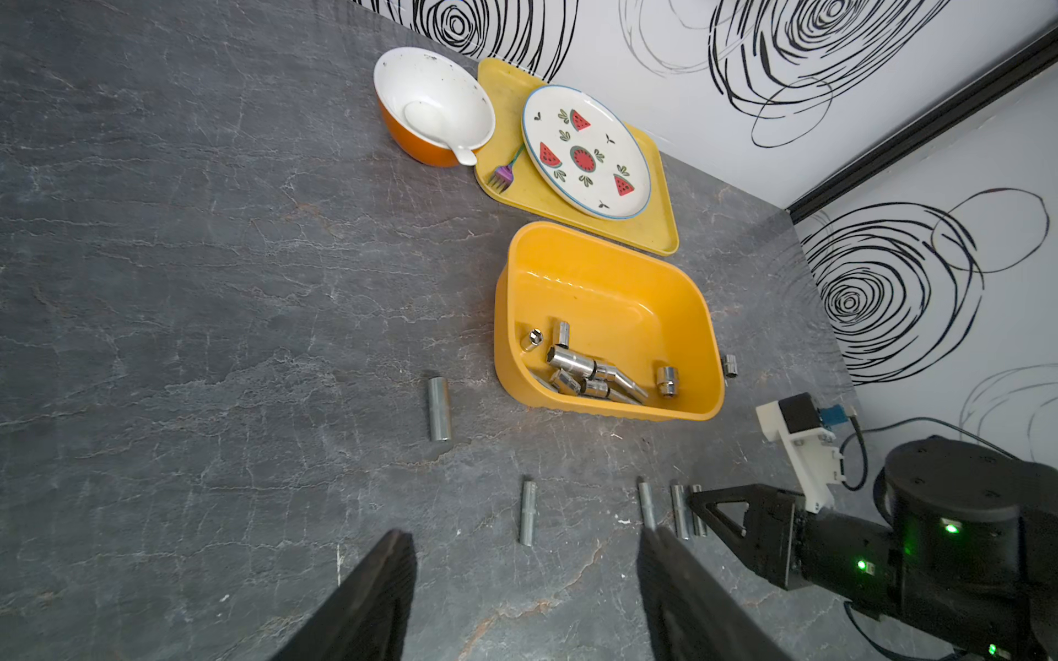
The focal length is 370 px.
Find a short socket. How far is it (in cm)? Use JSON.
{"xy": [563, 359], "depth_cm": 35.8}
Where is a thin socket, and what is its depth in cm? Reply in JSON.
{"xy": [438, 384], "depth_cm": 30.3}
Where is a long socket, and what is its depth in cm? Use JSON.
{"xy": [678, 489], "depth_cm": 38.1}
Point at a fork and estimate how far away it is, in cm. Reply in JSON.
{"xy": [501, 180], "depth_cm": 42.7}
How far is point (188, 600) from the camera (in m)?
0.21
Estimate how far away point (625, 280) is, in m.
0.42
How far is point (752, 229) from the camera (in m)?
0.68
